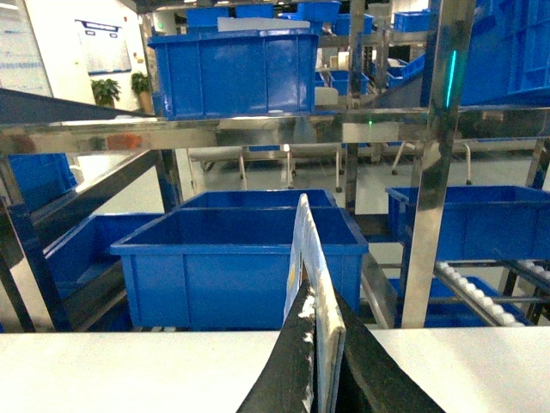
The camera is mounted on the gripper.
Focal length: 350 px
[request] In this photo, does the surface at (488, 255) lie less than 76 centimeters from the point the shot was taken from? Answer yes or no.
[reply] No
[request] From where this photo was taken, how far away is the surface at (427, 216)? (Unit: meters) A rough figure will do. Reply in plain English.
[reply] The surface at (427, 216) sits 0.49 meters from the camera.
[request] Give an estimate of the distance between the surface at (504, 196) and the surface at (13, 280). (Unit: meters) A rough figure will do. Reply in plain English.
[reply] Measured point to point, the surface at (504, 196) and the surface at (13, 280) are 1.41 meters apart.
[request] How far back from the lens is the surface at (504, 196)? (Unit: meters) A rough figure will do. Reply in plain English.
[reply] The distance from the camera to the surface at (504, 196) is 1.22 meters.
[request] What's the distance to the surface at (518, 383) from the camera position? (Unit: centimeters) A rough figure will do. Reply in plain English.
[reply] Relative to the camera, the surface at (518, 383) sits at a depth of 47 centimeters.
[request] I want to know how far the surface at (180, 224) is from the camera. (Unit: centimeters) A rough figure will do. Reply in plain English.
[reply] From the viewpoint of this photo, the surface at (180, 224) is 96 centimeters away.
